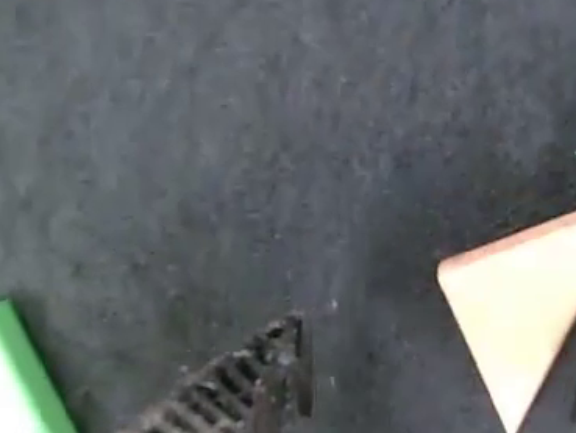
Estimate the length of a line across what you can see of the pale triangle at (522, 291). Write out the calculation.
True size: about 2.5 cm
Endpoints: (455, 255), (575, 319)
Size in pixels = sqrt((575 - 455)^2 + (319 - 255)^2) = 136 px
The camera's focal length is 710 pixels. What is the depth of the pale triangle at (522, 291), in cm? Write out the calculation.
Distance = focal length * true size / size in pixels = 710 * 2.5 / 136 = 13.1 cm
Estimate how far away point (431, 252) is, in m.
0.14
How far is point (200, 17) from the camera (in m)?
0.13
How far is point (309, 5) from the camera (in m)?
0.12
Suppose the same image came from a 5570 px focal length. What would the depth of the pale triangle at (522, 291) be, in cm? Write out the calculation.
Distance = focal length * true size / size in pixels = 5570 * 2.5 / 136 = 102.4 cm
